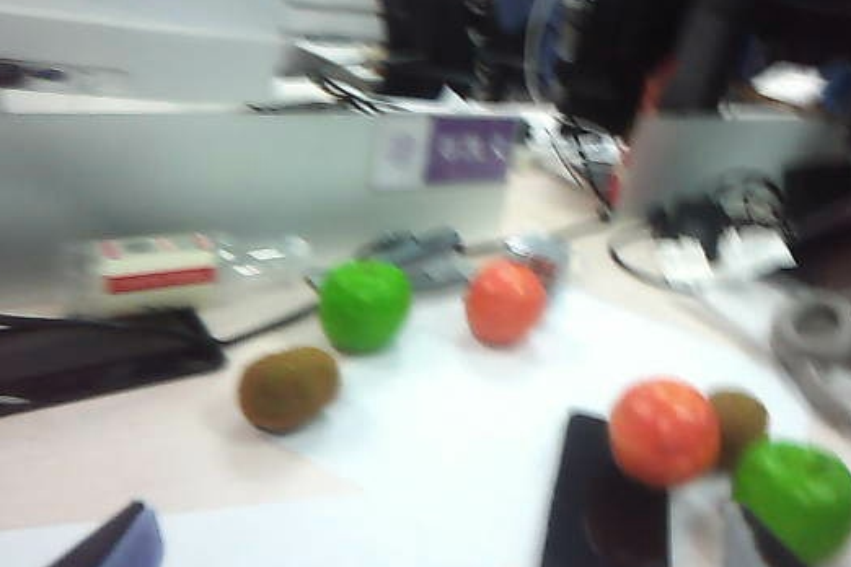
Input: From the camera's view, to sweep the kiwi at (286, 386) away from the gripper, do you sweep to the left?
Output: Yes
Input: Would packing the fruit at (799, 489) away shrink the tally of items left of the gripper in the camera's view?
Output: No
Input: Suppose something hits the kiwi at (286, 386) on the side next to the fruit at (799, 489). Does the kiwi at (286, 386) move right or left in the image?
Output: Left
